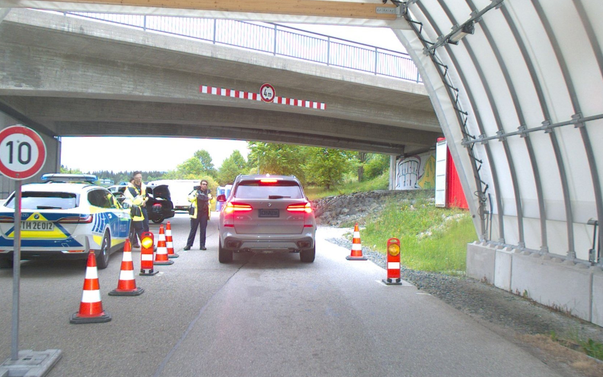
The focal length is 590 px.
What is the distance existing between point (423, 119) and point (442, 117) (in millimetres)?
18403

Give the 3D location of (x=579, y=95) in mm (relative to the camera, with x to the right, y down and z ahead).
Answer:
(3489, -1110, 7347)

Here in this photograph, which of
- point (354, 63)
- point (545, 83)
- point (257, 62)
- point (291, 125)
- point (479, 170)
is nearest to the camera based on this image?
point (545, 83)

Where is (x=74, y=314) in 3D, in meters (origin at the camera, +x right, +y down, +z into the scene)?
(-2.67, 1.41, 6.89)

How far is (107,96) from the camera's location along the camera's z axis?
2076 centimetres

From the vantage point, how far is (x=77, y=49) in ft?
63.5

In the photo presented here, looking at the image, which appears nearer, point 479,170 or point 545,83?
point 545,83

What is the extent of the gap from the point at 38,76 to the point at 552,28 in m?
16.9

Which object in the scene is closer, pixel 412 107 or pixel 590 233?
pixel 590 233

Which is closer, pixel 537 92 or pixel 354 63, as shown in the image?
pixel 537 92

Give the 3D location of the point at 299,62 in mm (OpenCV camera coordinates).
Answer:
(-90, -4588, 22374)

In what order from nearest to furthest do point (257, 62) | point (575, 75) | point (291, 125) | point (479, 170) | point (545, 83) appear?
point (575, 75) < point (545, 83) < point (479, 170) < point (257, 62) < point (291, 125)

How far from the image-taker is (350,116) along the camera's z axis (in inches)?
1057

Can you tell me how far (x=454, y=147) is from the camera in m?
11.1

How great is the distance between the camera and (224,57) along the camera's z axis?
20.6 m

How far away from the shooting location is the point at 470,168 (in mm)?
11131

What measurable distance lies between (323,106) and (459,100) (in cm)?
1490

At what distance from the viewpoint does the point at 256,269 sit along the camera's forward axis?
11083 mm

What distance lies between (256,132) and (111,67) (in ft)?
48.8

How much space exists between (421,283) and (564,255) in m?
2.22

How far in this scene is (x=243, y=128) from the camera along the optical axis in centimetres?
3428

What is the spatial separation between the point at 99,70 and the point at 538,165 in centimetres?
1601

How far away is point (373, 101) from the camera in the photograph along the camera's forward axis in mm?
27205
